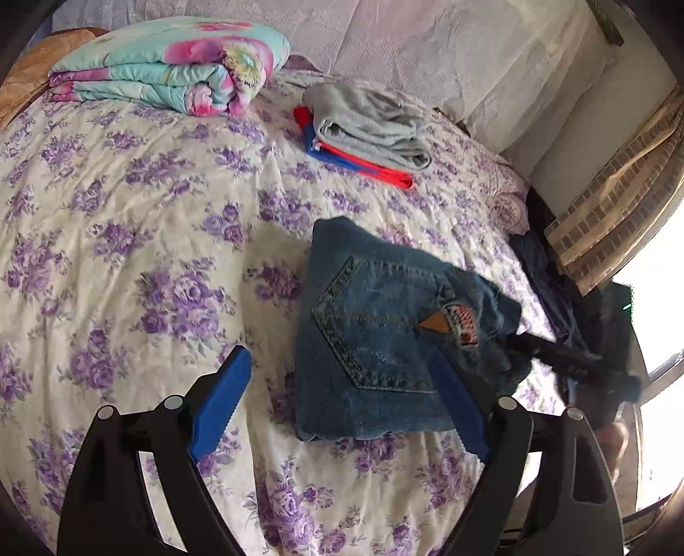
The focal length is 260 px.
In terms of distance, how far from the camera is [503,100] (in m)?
0.592

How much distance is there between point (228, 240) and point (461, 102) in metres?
0.815

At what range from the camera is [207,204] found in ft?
0.706

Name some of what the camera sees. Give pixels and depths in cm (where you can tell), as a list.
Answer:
- flowered bedspread [141,240]: 16.5 cm
- rolled floral quilt [171,69]
- folded blue jeans [376,334]: 18.1 cm
- curtain [616,205]

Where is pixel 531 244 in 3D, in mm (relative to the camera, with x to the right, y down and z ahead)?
(598, -114, 657)

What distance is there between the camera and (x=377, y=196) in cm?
39.2

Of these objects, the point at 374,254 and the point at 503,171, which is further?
the point at 503,171

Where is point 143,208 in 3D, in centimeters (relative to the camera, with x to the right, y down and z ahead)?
(-17.4, -6.4, 17.9)

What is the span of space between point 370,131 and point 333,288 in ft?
0.995

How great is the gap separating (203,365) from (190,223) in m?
0.124

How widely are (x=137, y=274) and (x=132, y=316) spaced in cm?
3.5

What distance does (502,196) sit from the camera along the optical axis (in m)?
0.785

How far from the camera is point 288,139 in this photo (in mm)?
368

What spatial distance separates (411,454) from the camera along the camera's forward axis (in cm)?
18.4

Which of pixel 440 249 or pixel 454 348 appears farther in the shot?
pixel 440 249

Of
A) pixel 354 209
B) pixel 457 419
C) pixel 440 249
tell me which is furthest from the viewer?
pixel 440 249

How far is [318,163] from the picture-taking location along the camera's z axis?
0.370m

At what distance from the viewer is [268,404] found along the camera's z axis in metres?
0.159
